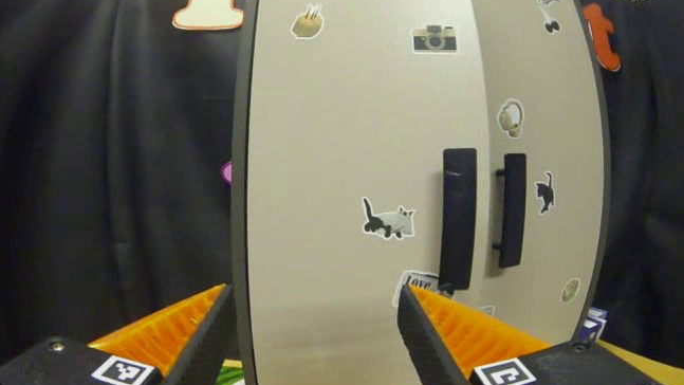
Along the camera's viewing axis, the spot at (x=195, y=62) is 63.3 centimetres out.
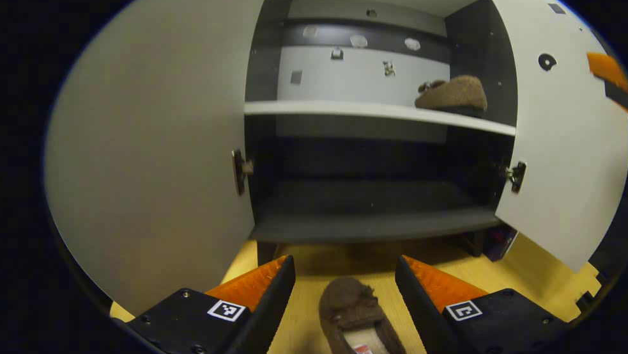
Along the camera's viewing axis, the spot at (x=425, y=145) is 49.2 centimetres out.
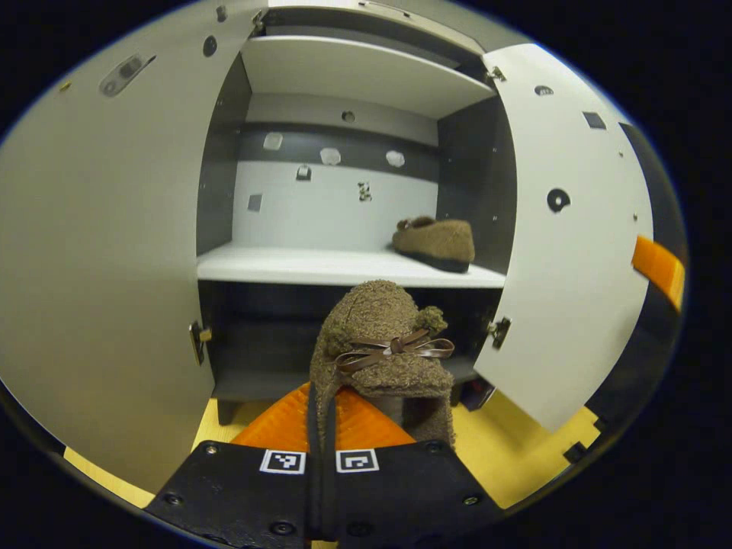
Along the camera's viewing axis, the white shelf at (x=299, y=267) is 28.8 centimetres out.
